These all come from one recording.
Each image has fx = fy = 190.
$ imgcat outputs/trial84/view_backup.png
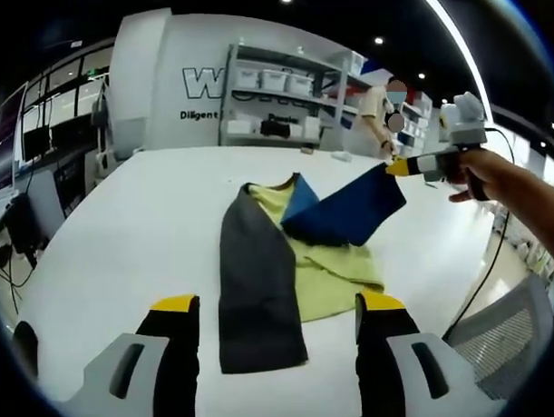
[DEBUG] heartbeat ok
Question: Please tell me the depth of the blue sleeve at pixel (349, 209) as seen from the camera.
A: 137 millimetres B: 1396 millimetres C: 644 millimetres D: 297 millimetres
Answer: D

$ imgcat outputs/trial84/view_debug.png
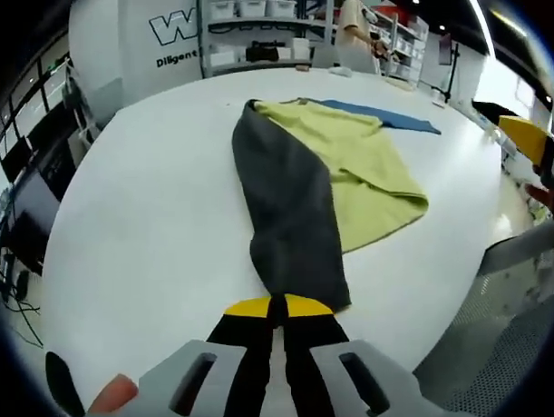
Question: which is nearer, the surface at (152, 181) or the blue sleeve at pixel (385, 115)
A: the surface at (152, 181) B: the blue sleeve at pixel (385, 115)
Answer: A

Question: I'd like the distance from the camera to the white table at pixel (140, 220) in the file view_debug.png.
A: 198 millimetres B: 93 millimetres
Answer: A

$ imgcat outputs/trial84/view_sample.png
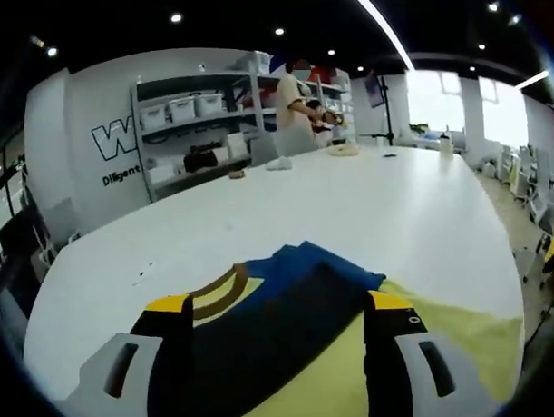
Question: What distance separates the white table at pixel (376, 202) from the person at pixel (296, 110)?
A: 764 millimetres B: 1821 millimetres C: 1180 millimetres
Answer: C

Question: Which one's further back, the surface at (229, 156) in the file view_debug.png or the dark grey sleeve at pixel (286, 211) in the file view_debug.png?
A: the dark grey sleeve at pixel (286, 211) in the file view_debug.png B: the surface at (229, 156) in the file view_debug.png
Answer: B

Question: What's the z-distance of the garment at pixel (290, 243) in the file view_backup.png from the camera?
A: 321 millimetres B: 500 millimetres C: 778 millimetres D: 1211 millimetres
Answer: A

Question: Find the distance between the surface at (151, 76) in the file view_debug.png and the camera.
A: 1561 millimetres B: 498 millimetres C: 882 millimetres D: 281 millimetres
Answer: A

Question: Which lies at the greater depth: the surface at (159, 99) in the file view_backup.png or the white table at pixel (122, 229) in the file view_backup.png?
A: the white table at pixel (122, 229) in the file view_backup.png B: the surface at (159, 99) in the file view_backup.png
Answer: B

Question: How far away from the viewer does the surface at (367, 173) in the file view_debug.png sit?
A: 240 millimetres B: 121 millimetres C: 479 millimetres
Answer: A

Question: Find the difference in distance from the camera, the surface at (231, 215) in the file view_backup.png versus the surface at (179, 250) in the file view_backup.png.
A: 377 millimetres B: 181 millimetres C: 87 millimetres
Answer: C

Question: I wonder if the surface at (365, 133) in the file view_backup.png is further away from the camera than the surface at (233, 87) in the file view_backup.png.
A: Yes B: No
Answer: B

